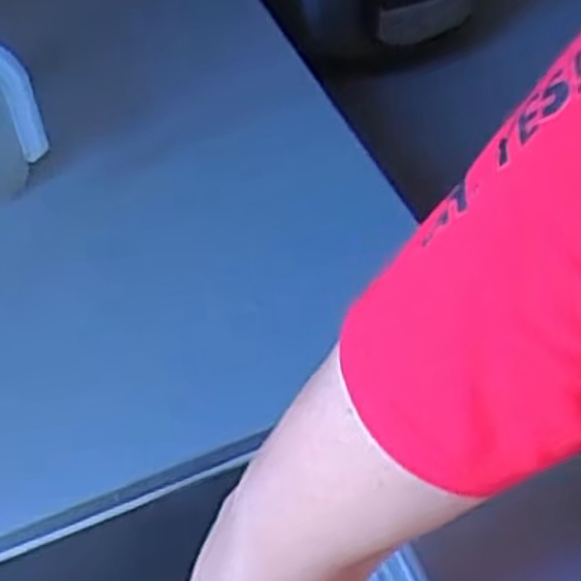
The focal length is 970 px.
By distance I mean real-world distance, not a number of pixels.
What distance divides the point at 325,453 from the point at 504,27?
2.816ft

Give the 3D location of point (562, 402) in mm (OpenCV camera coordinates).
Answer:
(82, 33, 297)

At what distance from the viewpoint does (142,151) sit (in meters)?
0.75

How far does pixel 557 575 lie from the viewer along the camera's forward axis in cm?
53.0

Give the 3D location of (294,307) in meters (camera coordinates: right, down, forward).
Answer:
(0.003, 0.016, 0.924)

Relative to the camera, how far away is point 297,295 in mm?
923

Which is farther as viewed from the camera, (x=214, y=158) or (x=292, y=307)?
(x=292, y=307)

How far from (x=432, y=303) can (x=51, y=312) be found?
0.53 m

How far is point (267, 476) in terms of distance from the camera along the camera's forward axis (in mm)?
392

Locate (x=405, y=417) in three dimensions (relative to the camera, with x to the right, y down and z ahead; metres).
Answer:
(0.038, 0.042, 0.328)

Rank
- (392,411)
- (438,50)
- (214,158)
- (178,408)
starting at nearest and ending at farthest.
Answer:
1. (392,411)
2. (214,158)
3. (178,408)
4. (438,50)

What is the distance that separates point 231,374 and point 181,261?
13.4 centimetres

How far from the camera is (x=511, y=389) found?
30.1 cm

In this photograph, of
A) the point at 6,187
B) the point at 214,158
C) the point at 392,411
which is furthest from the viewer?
the point at 214,158

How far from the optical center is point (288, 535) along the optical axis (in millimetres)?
370

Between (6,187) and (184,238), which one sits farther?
(184,238)

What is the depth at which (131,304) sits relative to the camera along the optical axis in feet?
2.71

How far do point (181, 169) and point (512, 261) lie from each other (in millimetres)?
529

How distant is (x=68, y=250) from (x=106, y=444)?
0.645 ft

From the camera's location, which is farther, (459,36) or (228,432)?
(459,36)

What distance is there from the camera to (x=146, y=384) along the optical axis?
86.8 centimetres

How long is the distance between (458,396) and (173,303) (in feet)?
1.84

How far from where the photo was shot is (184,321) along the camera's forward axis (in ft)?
2.85
